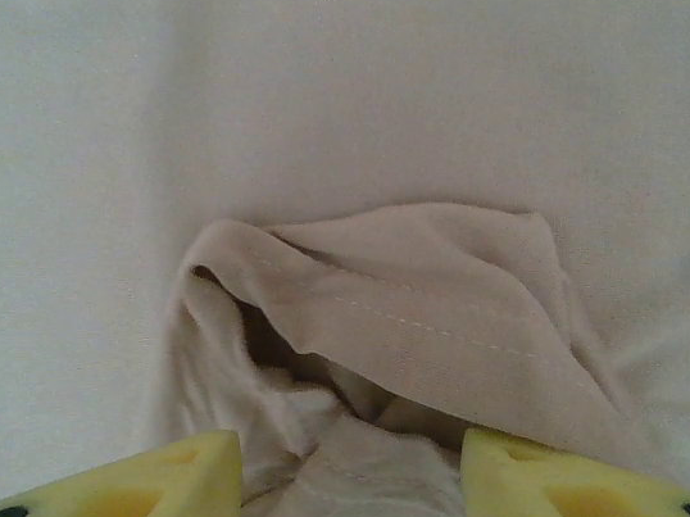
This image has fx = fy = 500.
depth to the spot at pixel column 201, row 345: 4.3 in.
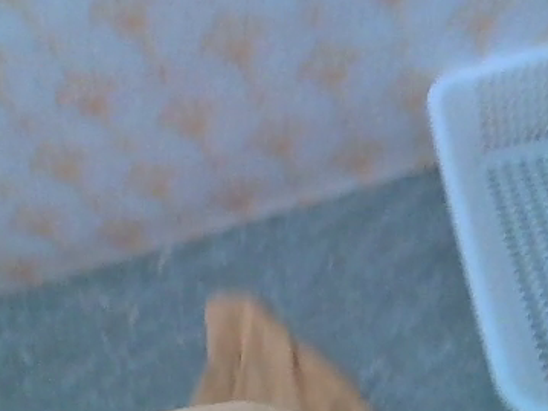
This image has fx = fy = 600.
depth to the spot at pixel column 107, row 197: 25.6 in.
